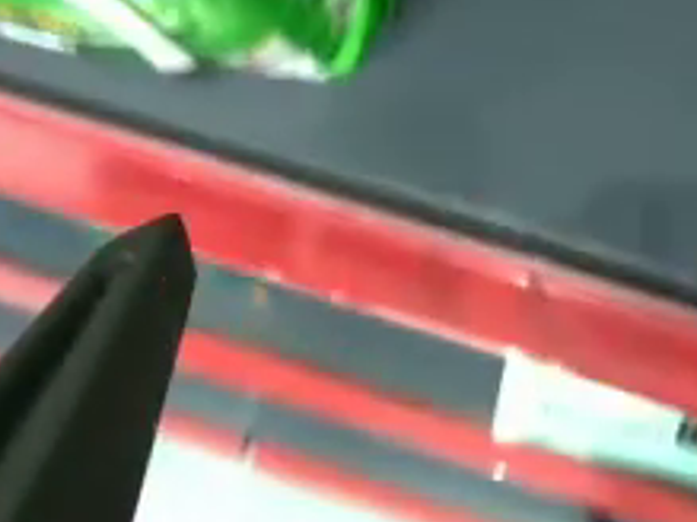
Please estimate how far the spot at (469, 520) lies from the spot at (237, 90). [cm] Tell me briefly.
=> That's roughly 75.1 cm.
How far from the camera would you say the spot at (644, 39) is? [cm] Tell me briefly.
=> The spot at (644, 39) sits about 29.9 cm away.
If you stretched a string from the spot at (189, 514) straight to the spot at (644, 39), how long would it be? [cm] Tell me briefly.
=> Approximately 88.3 cm.
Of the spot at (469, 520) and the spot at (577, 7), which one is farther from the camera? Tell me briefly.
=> The spot at (469, 520).
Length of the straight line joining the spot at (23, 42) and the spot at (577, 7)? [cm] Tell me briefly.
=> Close to 16.4 cm.
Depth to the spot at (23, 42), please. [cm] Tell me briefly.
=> Roughly 33.1 cm from the viewpoint.
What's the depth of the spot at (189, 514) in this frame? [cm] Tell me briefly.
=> Around 108.5 cm.
